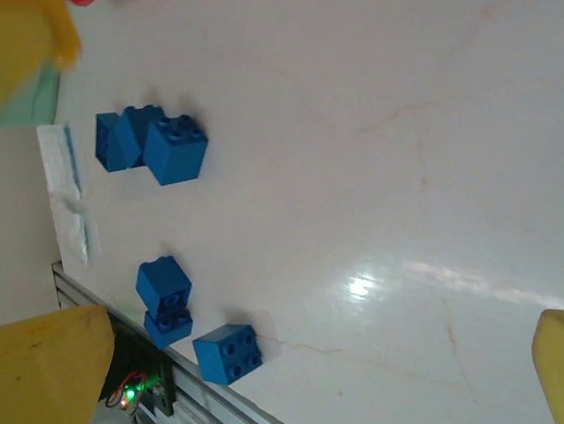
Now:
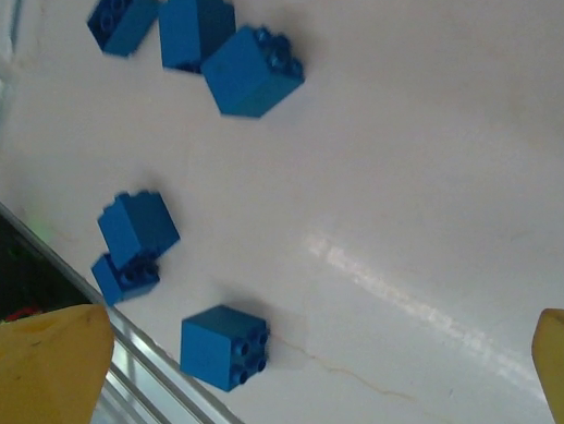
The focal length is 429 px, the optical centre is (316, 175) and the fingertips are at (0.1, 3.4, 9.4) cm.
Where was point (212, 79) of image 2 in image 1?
[150, 164]
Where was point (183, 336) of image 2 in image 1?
[196, 352]
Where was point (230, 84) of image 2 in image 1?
[156, 164]
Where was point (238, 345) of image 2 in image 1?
[223, 347]
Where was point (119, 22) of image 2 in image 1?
[107, 147]
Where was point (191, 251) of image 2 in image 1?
[200, 291]
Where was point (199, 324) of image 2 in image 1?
[203, 340]
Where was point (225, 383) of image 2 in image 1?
[225, 379]
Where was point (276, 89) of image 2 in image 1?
[188, 155]
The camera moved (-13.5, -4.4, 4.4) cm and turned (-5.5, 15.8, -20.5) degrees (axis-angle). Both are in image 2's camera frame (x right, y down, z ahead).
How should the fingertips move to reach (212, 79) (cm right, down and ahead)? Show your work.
Match in image 1: (150, 164)
Lens distortion: small
With the camera's turn undone = (150, 164) rotated by (5.5, -15.8, 20.5) degrees = (18, 26)
Disparity in x = 18 - 212 = -194 px
Pixels from centre = 18 - 316 = -298 px
Depth = (focal length × move right - pixels from centre × move ahead) / disparity = (429 × (-13.5) - (-298) × 4.4) / (-194) = (-5791.5 - (-1311.2)) / (-194) = -4480.3 / (-194) = 23.1 cm
Right of the camera = (x - centre x) × depth / focal length = (212 - 316) × 23.1 / 429 = -5.6 cm
Down from the camera = (y - centre y) × depth / focal length = (79 - 175) × 23.1 / 429 = -5.2 cm
From the fingertips = (right, down, depth) - fingertips = (-5.6, -5.2, 23.1) - (0.1, 3.4, 9.4) = (-5.7, -8.6, 13.7) cm
If I closed now, would that point be between the fingertips? no
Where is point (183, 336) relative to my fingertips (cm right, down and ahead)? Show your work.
Match in image 1: (196, 352)
Lens distortion: small
With the camera's turn undone = (196, 352) rotated by (5.5, -15.8, 20.5) degrees = (6, 247)
Disparity in x = 6 - 183 = -177 px
Pixels from centre = 6 - 316 = -310 px
Depth = (focal length × move right - pixels from centre × move ahead) / disparity = (429 × (-13.5) - (-310) × 4.4) / (-177) = (-5791.5 - (-1364)) / (-177) = -4427.5 / (-177) = 25.0 cm
Right of the camera = (x - centre x) × depth / focal length = (183 - 316) × 25.0 / 429 = -7.8 cm
Down from the camera = (y - centre y) × depth / focal length = (336 - 175) × 25.0 / 429 = 9.4 cm
From the fingertips = (right, down, depth) - fingertips = (-7.8, 9.4, 25.0) - (0.1, 3.4, 9.4) = (-7.9, 6.0, 15.6) cm
If I closed now, would that point be between the fingertips? no
